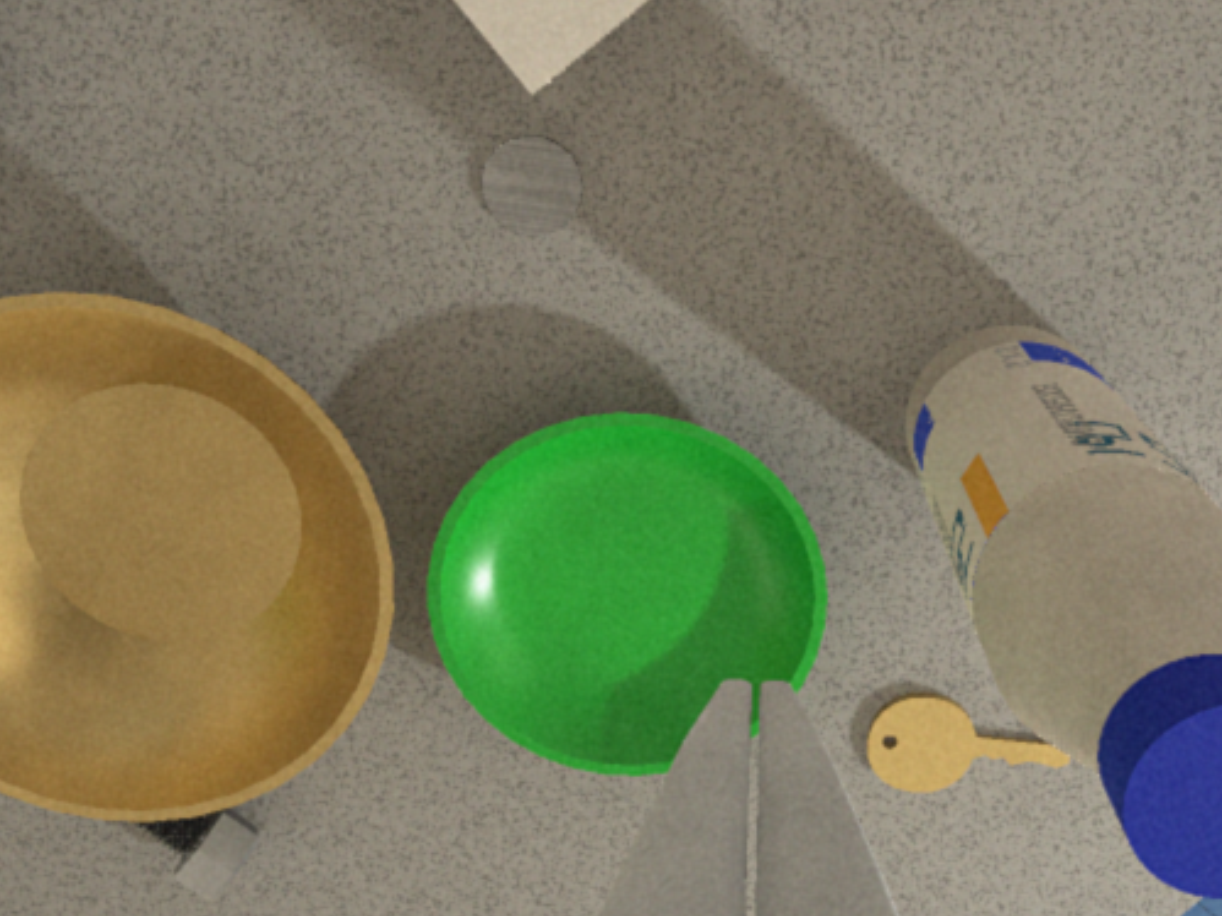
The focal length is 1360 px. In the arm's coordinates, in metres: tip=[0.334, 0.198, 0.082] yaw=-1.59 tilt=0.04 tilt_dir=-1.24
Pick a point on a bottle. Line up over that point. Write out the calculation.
Bottle: pixel (1122, 613)
Where the gripper would land: (739, 312)
Offset right in the picture ≈ 0.055 m
Offset up in the picture ≈ -0.013 m
Picture right, in the arm's axes = (cos(yaw), sin(yaw)) = (cos(-1.59), sin(-1.59)) = (-0.019, -1.000)
Picture up, in the arm's axes = (-sin(yaw), cos(yaw)) = (1.000, -0.019)
Move = offset right × picture right + offset up × picture up = 0.055 × (-0.019, -1.000) + (-0.013) × (1.000, -0.019) = (-0.014, -0.055) m
New position = tip + move = (0.334, 0.198) + (-0.014, -0.055) = (0.320, 0.143) m
Distance to move = √((-0.014)² + (-0.055)²) = 0.057 m
Lined up to begin with (within 0.02 m)? 0.057 ≥ 0.02, so no
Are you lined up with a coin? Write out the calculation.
Coin: pixel (532, 184)
Where the gripper would land: (739, 312)
Offset right in the picture ≈ -0.048 m
Offset up in the picture ≈ 0.029 m
Picture right, in the arm's axes = (cos(yaw), sin(yaw)) = (cos(-1.59), sin(-1.59)) = (-0.019, -1.000)
Picture up, in the arm's axes = (-sin(yaw), cos(yaw)) = (1.000, -0.019)
Move = offset right × picture right + offset up × picture up = -0.048 × (-0.019, -1.000) + 0.029 × (1.000, -0.019) = (0.030, 0.047) m
New position = tip + move = (0.334, 0.198) + (0.030, 0.047) = (0.364, 0.245) m
Distance to move = √(0.030² + 0.047²) = 0.056 m
Lined up (within 0.02 m)? 0.056 ≥ 0.02, so no
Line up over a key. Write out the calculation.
Key: pixel (939, 743)
Where the gripper would land: (739, 312)
Offset right in the picture ≈ 0.054 m
Offset up in the picture ≈ -0.113 m
Picture right, in the arm's axes = (cos(yaw), sin(yaw)) = (cos(-1.59), sin(-1.59)) = (-0.019, -1.000)
Picture up, in the arm's axes = (-sin(yaw), cos(yaw)) = (1.000, -0.019)
Move = offset right × picture right + offset up × picture up = 0.054 × (-0.019, -1.000) + (-0.113) × (1.000, -0.019) = (-0.114, -0.052) m
New position = tip + move = (0.334, 0.198) + (-0.114, -0.052) = (0.220, 0.146) m
Distance to move = √((-0.114)² + (-0.052)²) = 0.125 m
Lined up to begin with (within 0.02 m)? 0.125 ≥ 0.02, so no
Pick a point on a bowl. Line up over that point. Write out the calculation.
Bowl: pixel (623, 589)
Where the gripper would land: (739, 312)
Offset right in the picture ≈ -0.027 m
Offset up in the picture ≈ -0.071 m
Picture right, in the arm's axes = (cos(yaw), sin(yaw)) = (cos(-1.59), sin(-1.59)) = (-0.019, -1.000)
Picture up, in the arm's axes = (-sin(yaw), cos(yaw)) = (1.000, -0.019)
Move = offset right × picture right + offset up × picture up = -0.027 × (-0.019, -1.000) + (-0.071) × (1.000, -0.019) = (-0.070, 0.028) m
New position = tip + move = (0.334, 0.198) + (-0.070, 0.028) = (0.264, 0.226) m
Distance to move = √((-0.070)² + 0.028²) = 0.075 m
Lined up to begin with (within 0.02 m)? 0.075 ≥ 0.02, so no
